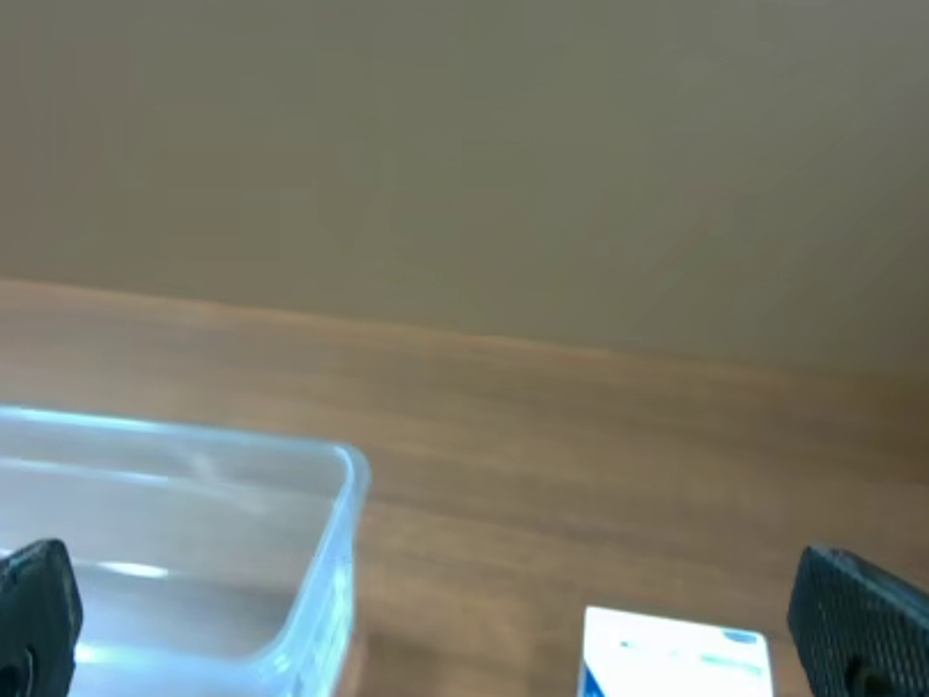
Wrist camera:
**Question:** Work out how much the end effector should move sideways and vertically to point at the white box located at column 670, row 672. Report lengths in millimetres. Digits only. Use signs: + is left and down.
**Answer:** [-91, 203]

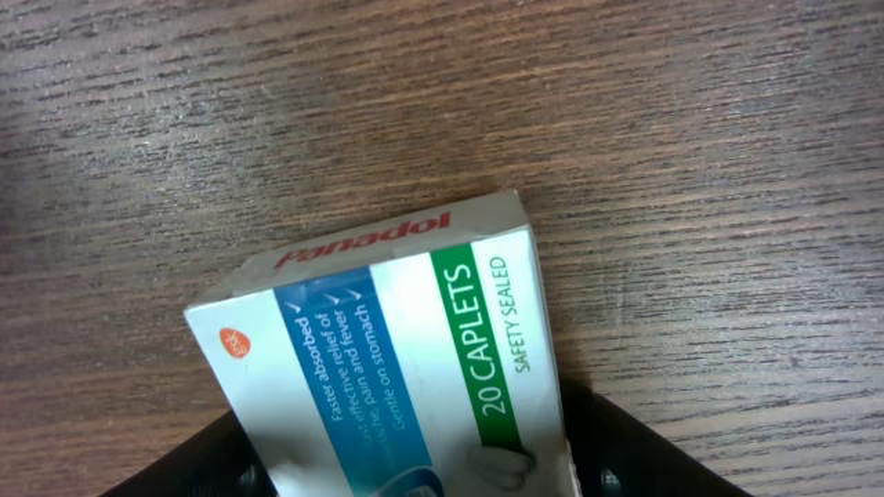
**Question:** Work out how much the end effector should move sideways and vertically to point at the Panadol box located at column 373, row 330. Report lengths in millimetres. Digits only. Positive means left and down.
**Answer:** [9, -32]

